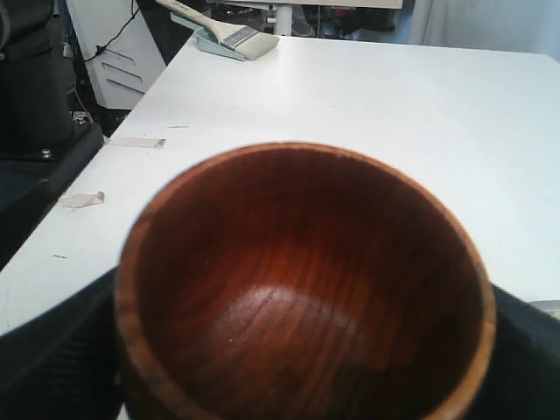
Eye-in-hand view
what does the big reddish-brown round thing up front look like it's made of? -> Wood
Determine whether the point at (x=333, y=243) is positioned farther from the camera than the paintbrush at (x=229, y=33). Reply YES or NO. -> NO.
What's the camera's distance to the cup at (x=306, y=290) in inches? -> Maybe 5.1 in.
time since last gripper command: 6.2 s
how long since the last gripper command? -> The last gripper command was 6.2 s ago.
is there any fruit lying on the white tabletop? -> No, none visible.
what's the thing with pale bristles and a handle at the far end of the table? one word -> Brush
